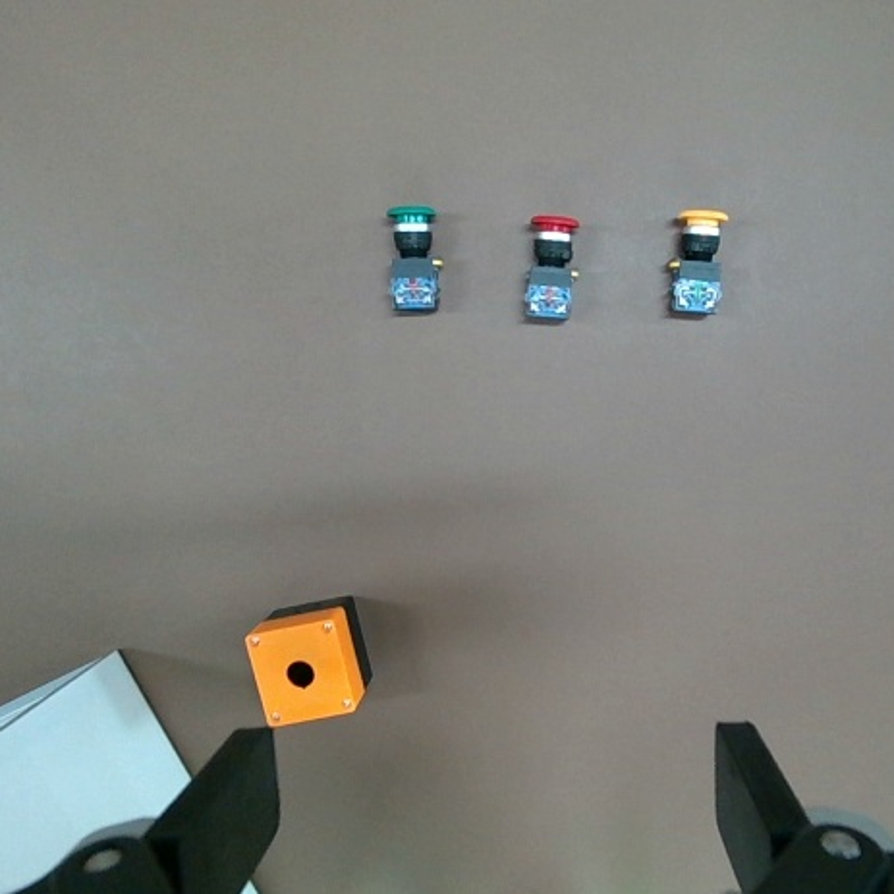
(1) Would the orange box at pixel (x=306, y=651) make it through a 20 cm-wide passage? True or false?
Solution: true
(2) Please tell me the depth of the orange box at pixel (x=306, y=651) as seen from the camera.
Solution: 578 mm
